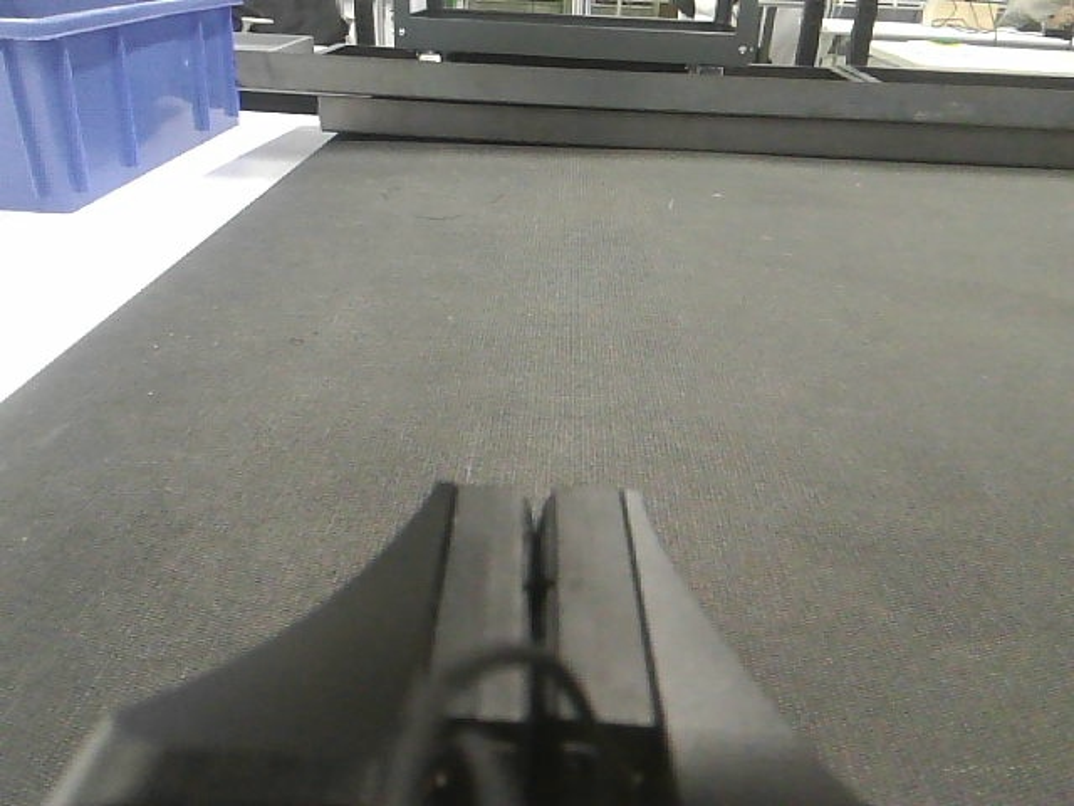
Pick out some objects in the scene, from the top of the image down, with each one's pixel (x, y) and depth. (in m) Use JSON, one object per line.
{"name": "blue plastic bin", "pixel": [94, 96], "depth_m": 0.791}
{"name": "black metal frame", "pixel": [796, 111], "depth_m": 0.929}

